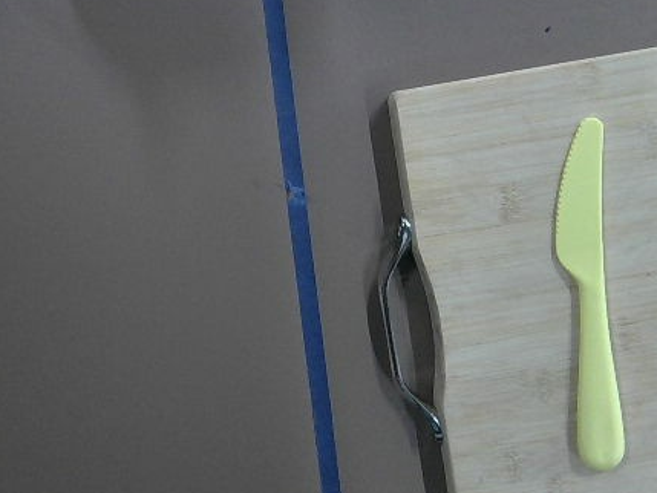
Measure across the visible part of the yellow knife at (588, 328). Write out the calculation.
Actual size ≈ 16.9 cm
Endpoints: (575, 134), (598, 469)
Size in pixels = √((598 - 575)² + (469 - 134)²) = 336 px
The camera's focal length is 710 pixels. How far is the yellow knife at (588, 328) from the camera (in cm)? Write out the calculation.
Depth = focal length · actual size / size in pixels = 710 · 16.9 / 336 = 35.7 cm
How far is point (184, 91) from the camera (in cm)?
36.2
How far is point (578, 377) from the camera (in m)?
0.36
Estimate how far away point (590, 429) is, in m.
0.36
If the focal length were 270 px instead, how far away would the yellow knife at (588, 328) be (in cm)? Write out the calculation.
Depth = focal length · actual size / size in pixels = 270 · 16.9 / 336 = 13.6 cm
